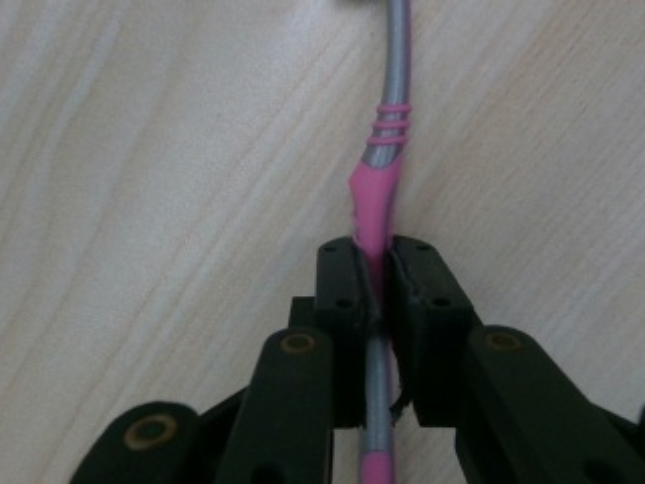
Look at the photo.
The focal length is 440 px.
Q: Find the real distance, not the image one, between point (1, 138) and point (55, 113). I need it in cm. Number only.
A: 1.6
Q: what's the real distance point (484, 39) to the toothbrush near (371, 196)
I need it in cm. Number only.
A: 4.9
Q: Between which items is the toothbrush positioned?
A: Between the two gripper jaws
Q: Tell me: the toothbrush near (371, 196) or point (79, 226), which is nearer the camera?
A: toothbrush near (371, 196)
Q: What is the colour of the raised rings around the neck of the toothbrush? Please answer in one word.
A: Pink
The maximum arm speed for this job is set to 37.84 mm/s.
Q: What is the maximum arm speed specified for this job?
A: The maximum arm speed is 37.84 mm/s.
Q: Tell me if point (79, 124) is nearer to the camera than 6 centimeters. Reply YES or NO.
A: NO
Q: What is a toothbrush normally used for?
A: It is normally used for cleaning teeth.
